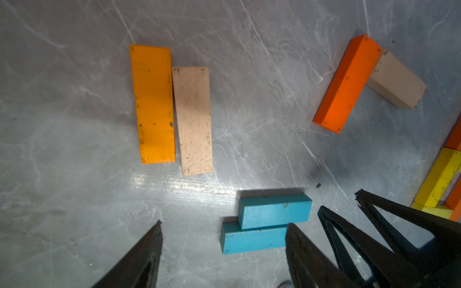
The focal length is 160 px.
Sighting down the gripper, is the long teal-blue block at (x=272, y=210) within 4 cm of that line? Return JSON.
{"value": false}
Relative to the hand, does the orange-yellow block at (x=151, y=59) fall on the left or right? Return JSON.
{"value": "left"}
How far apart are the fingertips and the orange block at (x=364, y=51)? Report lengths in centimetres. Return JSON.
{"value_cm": 20.3}
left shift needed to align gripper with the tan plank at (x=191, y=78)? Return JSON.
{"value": true}
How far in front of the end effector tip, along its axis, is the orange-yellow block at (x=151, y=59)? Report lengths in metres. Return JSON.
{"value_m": 0.071}
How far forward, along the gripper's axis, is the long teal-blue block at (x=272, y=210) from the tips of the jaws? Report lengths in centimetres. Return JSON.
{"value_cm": 7.1}
